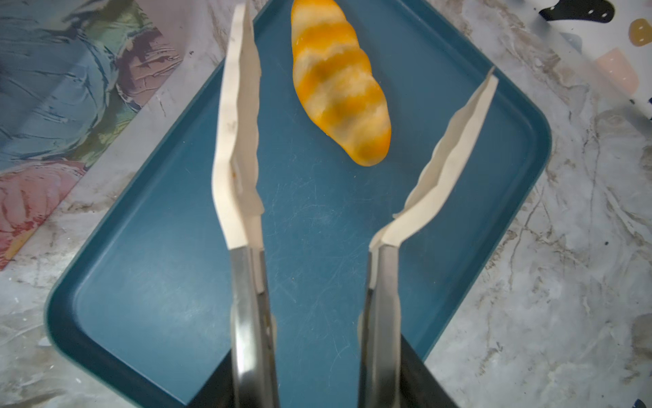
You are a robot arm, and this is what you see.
Query: How close are the fingertips to the croissant, distance-wise?
Result: 13.8 centimeters
Query: Is the dark teal tray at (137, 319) left or right of the robot hand?
Result: Left
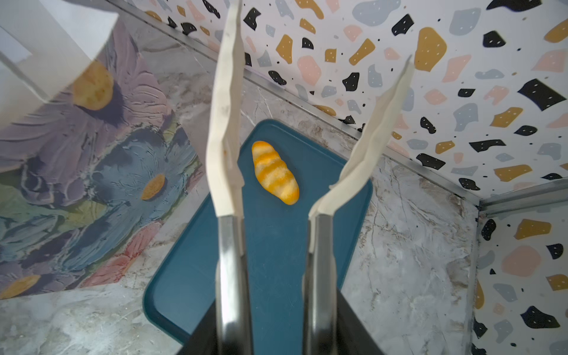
Query: How close are the fingertips to the dark teal tray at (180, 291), distance-wise?
Result: 28.5 centimeters
